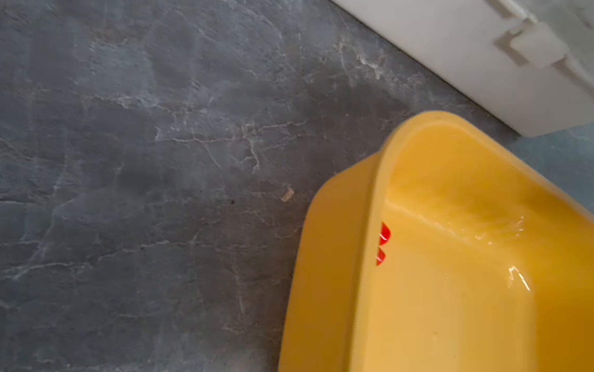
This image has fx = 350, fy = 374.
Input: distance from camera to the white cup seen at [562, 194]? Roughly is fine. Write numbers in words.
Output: not found
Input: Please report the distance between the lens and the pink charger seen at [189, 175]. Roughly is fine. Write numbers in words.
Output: can't see any pink charger
Input: How far does the point at [570, 69] lie from the point of view of this shot? Roughly is fine. Write numbers in words.
Output: nine inches
Input: What's the depth to the point at [398, 243]? Roughly is fine. Write numbers in words.
Output: eight inches
